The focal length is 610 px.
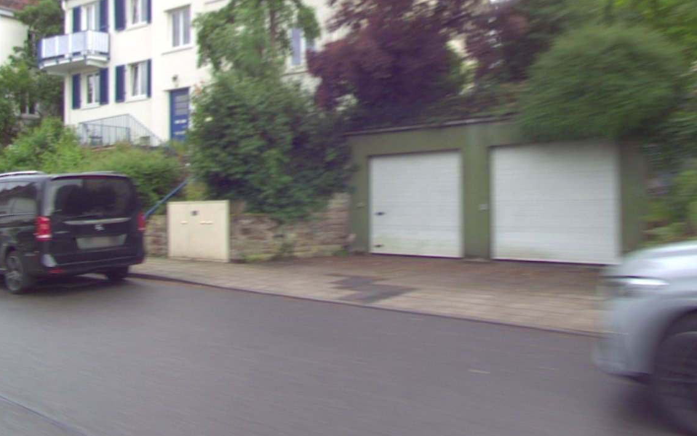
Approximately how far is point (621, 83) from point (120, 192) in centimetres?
856

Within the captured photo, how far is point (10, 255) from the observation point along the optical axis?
979cm

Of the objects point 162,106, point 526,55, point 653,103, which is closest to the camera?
point 653,103

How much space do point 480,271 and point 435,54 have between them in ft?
14.7

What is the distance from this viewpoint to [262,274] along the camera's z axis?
1032cm

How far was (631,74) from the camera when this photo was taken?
33.5ft

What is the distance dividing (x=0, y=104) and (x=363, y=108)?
65.6 feet

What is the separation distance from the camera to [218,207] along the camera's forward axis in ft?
41.9

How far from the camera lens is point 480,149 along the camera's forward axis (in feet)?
40.2

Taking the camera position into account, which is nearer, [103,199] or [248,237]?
[103,199]

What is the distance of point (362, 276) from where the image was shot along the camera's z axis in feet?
32.0

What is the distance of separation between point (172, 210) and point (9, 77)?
1859 centimetres

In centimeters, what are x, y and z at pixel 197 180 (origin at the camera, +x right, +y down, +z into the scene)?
(-386, -93, 1560)

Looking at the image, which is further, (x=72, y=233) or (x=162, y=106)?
(x=162, y=106)

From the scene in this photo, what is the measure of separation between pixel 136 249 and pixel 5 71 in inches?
877

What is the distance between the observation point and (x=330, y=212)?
1398 centimetres

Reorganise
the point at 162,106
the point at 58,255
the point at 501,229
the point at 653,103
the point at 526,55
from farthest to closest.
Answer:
1. the point at 162,106
2. the point at 526,55
3. the point at 501,229
4. the point at 653,103
5. the point at 58,255

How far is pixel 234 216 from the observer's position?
1249 cm

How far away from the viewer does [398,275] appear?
32.0ft

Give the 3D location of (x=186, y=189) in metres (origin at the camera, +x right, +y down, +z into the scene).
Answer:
(-4.55, -0.78, 17.22)

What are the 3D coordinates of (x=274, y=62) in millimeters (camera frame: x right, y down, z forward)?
(-1761, -3612, 14538)

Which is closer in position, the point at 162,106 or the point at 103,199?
the point at 103,199

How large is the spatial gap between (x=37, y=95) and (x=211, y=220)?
1986cm
